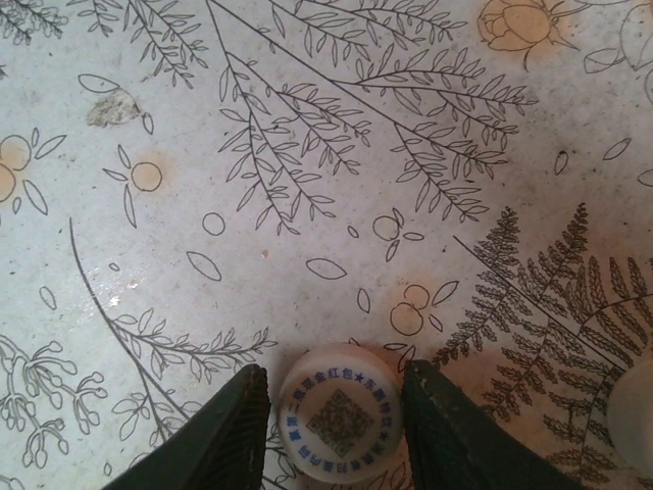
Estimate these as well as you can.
[request] How far away from the viewer does the floral-patterned desk near (205,204) sit?
[reply] 0.105 metres
[request] For the log: distance between the small round white screw cap near (339,417) and the floral-patterned desk near (205,204)?
[reply] 0.063 metres
[request] How much is the distance from point (350,455) to point (635,103)?
[reply] 0.115 metres
[request] At what distance from the camera does point (350,455) appear?
[reply] 0.092 metres
